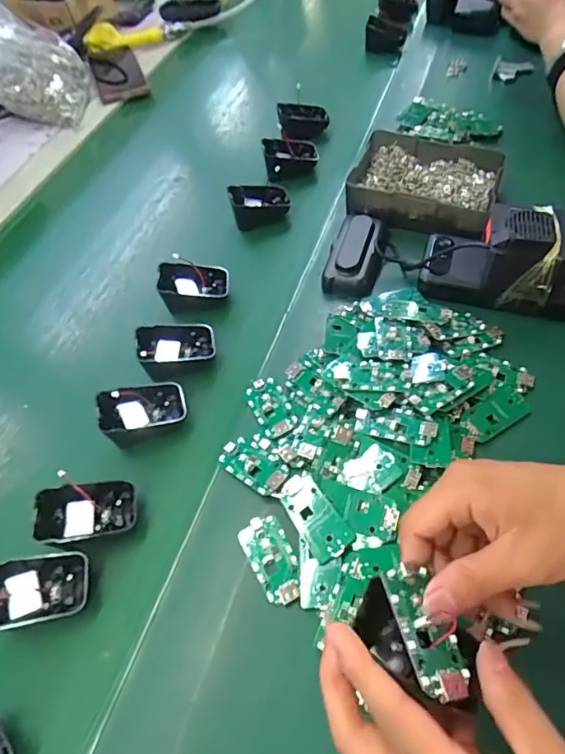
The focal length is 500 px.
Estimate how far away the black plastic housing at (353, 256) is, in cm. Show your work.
Edges: (369, 216), (342, 298)
True size ≈ 9.1 cm
Size in pixels = √((369 - 342)² + (298 - 216)²) = 86 px
Distance = focal length × true size / size in pixels = 500 × 9.1 / 86 = 52.9 cm
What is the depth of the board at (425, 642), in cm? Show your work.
Edges: (402, 564), (453, 703)
True size ≈ 7.3 cm
Size in pixels = √((453 - 402)² + (703 - 564)²) = 148 px
Distance = focal length × true size / size in pixels = 500 × 7.3 / 148 = 24.7 cm
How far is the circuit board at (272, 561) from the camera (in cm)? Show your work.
Edges: (252, 518), (293, 603)
True size ≈ 6.8 cm
Size in pixels = √((293 - 252)² + (603 - 518)²) = 94 px
Distance = focal length × true size / size in pixels = 500 × 6.8 / 94 = 36.2 cm
